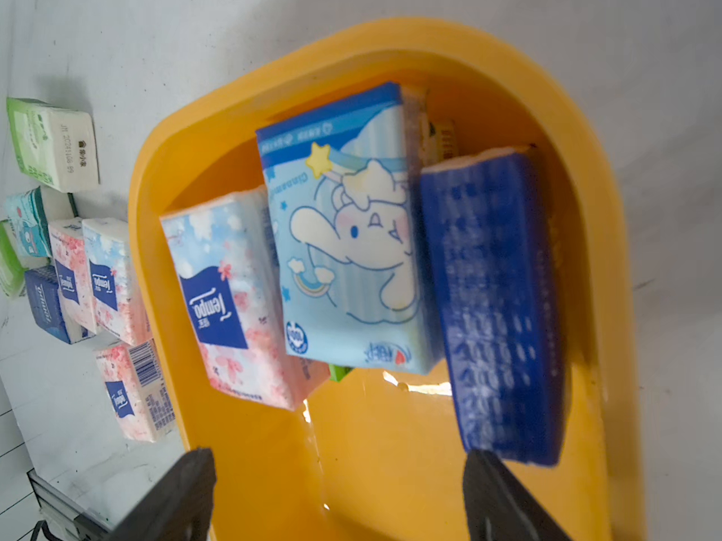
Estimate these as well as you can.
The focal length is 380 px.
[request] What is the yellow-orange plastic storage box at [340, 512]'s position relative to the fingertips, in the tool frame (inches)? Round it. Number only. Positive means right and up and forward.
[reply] 0, -5, 3
